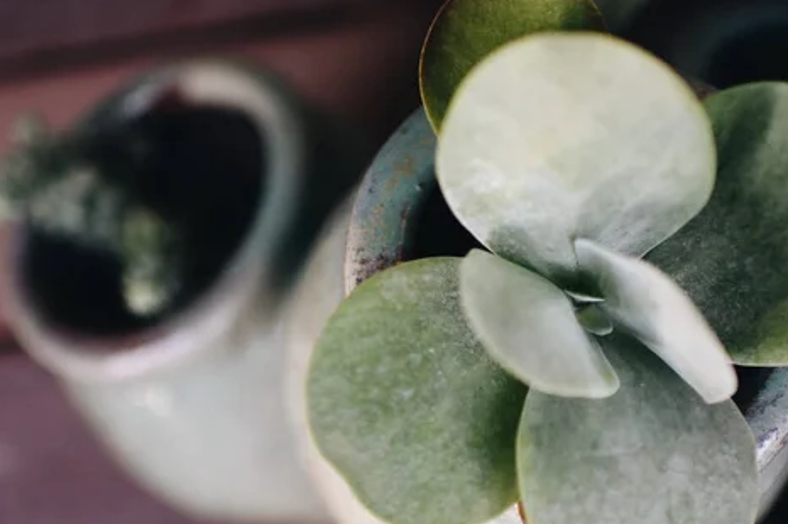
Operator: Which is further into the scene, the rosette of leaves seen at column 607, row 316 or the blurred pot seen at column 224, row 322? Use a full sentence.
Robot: Out of the rosette of leaves seen at column 607, row 316 and the blurred pot seen at column 224, row 322, the one further from the camera is the blurred pot.
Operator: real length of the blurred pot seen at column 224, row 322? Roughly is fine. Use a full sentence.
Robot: End to end, the blurred pot seen at column 224, row 322 spans about 142 mm.
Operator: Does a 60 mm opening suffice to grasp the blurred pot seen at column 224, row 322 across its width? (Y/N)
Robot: N
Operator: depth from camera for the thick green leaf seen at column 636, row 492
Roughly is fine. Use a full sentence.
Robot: The thick green leaf seen at column 636, row 492 sits 346 mm from the camera.
